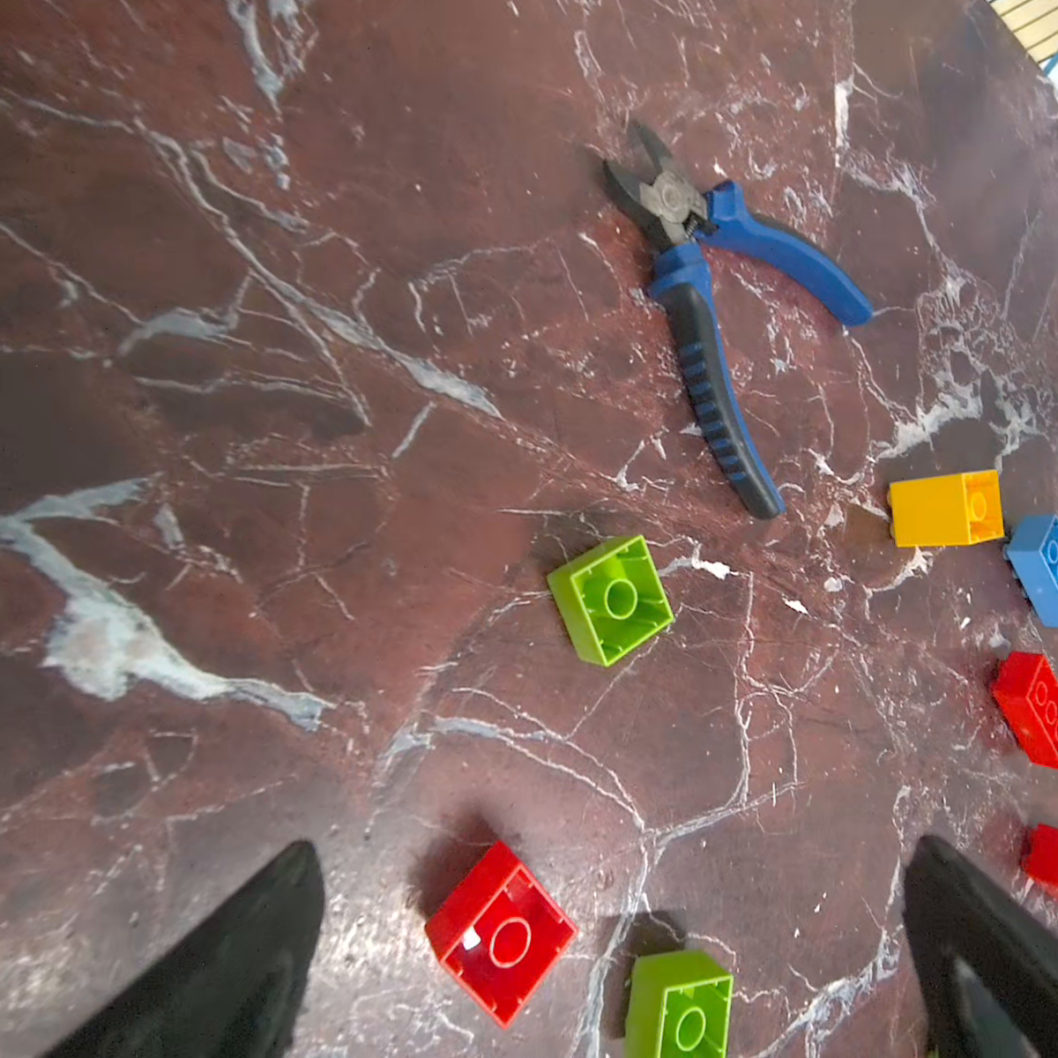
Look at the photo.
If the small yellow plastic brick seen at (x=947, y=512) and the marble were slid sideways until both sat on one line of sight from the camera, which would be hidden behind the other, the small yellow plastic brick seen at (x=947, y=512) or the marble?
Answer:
the small yellow plastic brick
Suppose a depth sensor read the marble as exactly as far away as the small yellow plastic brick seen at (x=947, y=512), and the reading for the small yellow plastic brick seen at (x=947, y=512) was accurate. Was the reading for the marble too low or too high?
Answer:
too high
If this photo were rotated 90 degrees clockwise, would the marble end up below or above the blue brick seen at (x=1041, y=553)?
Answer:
above
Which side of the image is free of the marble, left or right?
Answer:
right
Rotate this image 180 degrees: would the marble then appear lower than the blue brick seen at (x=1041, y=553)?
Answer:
yes
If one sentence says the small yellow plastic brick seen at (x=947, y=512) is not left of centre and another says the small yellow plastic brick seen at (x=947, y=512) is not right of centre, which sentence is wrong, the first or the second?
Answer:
the second
